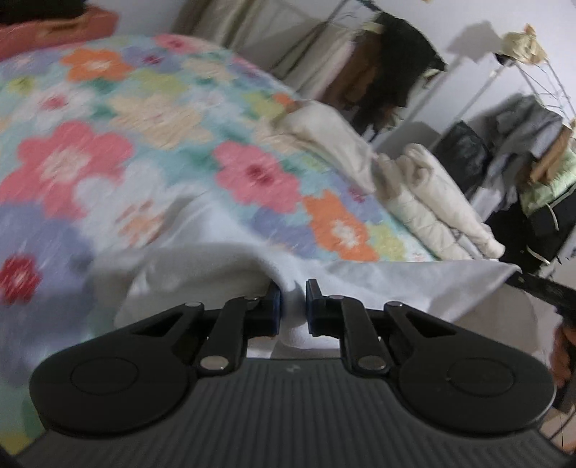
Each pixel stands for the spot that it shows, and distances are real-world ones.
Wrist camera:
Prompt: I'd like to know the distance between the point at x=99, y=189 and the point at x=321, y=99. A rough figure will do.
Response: Roughly 1093 millimetres.

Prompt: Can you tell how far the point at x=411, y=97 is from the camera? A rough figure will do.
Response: The point at x=411, y=97 sits about 1052 millimetres away.

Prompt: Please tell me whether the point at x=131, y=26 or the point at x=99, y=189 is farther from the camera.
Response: It's the point at x=131, y=26.

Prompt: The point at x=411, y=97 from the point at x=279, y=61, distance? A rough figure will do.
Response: That's roughly 687 millimetres.

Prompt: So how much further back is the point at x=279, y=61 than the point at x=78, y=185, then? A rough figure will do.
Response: The point at x=279, y=61 is farther by 995 millimetres.

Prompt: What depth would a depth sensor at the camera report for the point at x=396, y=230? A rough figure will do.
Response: It's about 612 millimetres away.

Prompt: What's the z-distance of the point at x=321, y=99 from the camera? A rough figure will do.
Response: Looks like 1129 millimetres.

